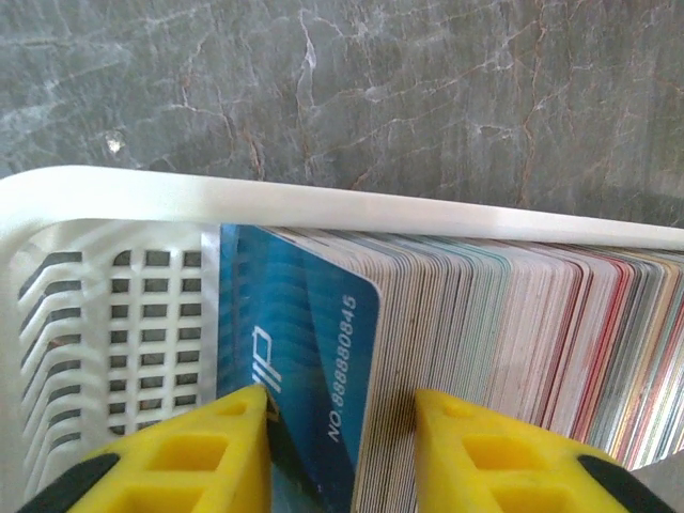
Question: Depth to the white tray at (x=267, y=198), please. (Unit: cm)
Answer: 7.8 cm or so.

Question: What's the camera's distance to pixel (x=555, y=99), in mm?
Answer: About 162 mm.

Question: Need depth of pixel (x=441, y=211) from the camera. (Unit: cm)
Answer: Somewhere near 9.8 cm.

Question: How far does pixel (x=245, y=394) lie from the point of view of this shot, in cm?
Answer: Close to 8.5 cm.

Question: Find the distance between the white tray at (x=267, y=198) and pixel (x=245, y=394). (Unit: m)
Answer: About 0.040 m, straight-line.

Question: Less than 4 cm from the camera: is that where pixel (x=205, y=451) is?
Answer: No

